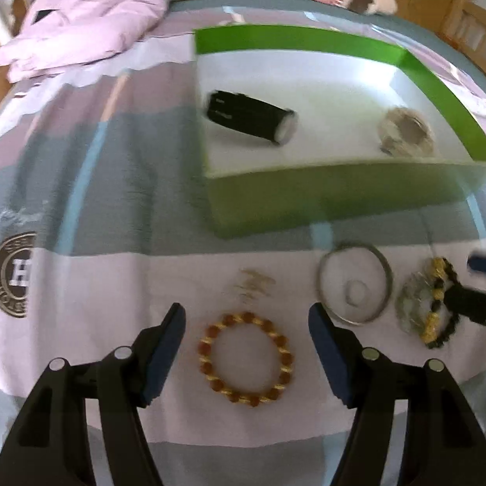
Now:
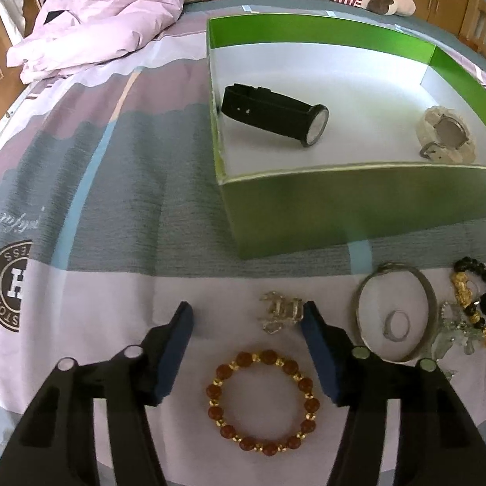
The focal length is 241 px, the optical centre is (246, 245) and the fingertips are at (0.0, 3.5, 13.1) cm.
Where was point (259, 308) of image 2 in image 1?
[239, 278]
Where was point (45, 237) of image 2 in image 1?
[49, 227]
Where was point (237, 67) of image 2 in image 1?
[219, 72]
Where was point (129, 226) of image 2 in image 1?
[125, 214]
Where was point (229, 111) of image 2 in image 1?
[212, 116]
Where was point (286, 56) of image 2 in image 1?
[266, 62]
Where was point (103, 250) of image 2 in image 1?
[103, 236]
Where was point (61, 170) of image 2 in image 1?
[59, 167]
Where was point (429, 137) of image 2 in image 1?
[389, 135]
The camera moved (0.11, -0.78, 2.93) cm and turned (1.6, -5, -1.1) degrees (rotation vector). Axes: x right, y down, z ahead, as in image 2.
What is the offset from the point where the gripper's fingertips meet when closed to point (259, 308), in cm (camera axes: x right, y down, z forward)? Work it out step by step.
Match in image 1: (239, 278)
Lens distortion: small
Without the rotation = (239, 278) rotated by (-1.6, 5, 1.1) degrees = (259, 285)
Disparity in y = 285 − 308 = -23 px
Pixels from centre = 285 − 245 = 40 px
Depth = (focal length × move down − pixels from centre × move ahead) / disparity = (241 × (-0.78) − 40 × 2.93) / (-23) = (-187.98 − 117.2) / (-23) = -305.18 / (-23) = 13.3 cm
Right of the camera = (x − centre x) × depth / focal length = (259 − 246) × 13.3 / 241 = 0.7 cm
Down from the camera = (y − centre y) × depth / focal length = (308 − 245) × 13.3 / 241 = 3.5 cm
Offset = (right, down, depth) − fingertips = (0.7, 3.5, 13.3) − (0.0, 3.5, 13.1) = (0.7, 0.0, 0.2) cm
Between the fingers? yes
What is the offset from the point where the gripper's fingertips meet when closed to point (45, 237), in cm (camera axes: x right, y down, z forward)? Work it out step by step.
Match in image 1: (49, 227)
Lens distortion: noticeable, but triangulation still works here
Without the rotation = (49, 227) rotated by (-1.6, 5, 1.1) degrees = (82, 231)
Disparity in x = 82 − 45 = 37 px
Pixels from centre = 82 − 246 = -164 px
Depth = (focal length × move right − pixels from centre × move ahead) / disparity = (241 × 0.11 − (-164) × 2.93) / 37 = (26.51 − (-480.52)) / 37 = 507.03 / 37 = 13.7 cm
Right of the camera ≈ -15.3 cm
Down from the camera ≈ -0.7 cm
Offset = (right, down, depth) − fingertips = (-15.3, -0.7, 13.7) − (0.0, 3.5, 13.1) = (-15.3, -4.2, 0.6) cm
Between the fingers? no
